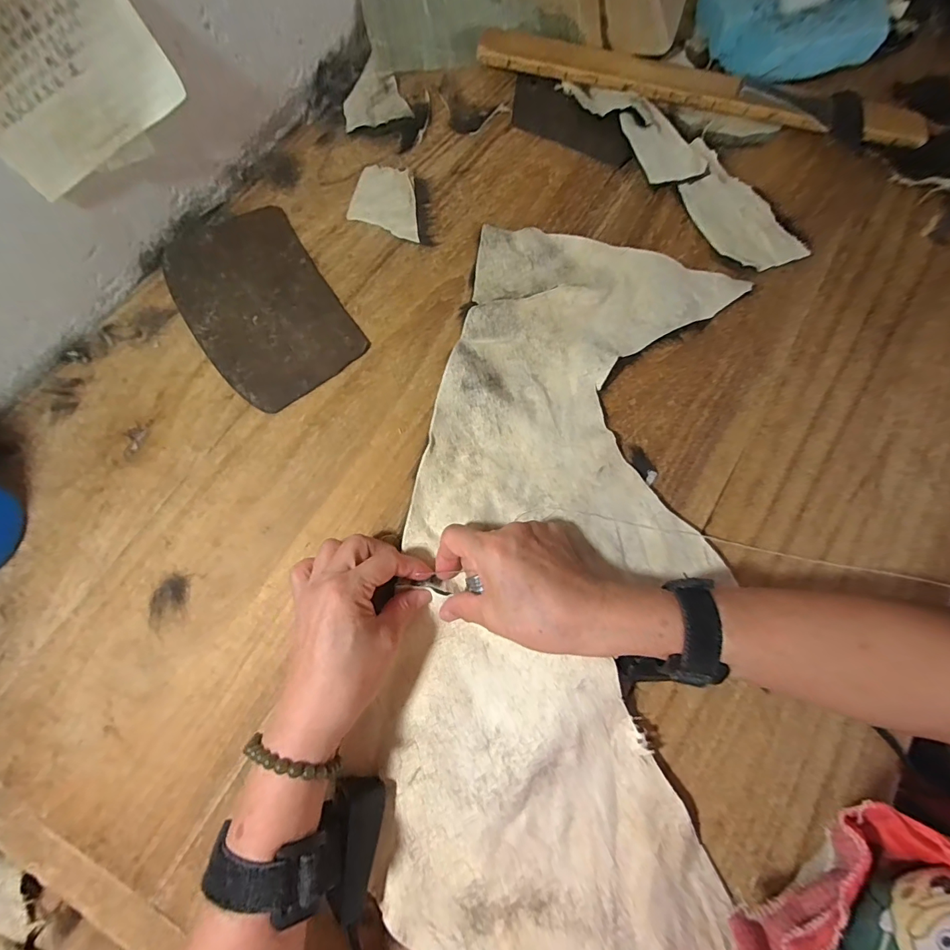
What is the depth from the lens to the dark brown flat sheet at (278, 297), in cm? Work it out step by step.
Edge pixels: (195, 224), (307, 394)
Real size across the line of sight ~ 19.7 cm
Size in the image = sqrt((307 - 195)**2 + (394 - 224)**2) = 204 px
Focal length ~ 440 px
Distance = focal length * real size / size in the image = 440 * 19.7 / 204 = 42.5 cm
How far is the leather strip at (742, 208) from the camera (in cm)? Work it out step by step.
Edge pixels: (691, 143), (805, 257)
Real size across the line of sight ~ 16.9 cm
Size in the image = sqrt((805 - 691)**2 + (257 - 143)**2) = 161 px
Distance = focal length * real size / size in the image = 440 * 16.9 / 161 = 46.2 cm
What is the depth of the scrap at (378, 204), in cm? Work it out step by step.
Edge pixels: (394, 168), (394, 237)
Real size across the line of sight ~ 7.2 cm
Size in the image = 237 - 168 = 69 px
Distance = focal length * real size / size in the image = 440 * 7.2 / 69 = 45.9 cm
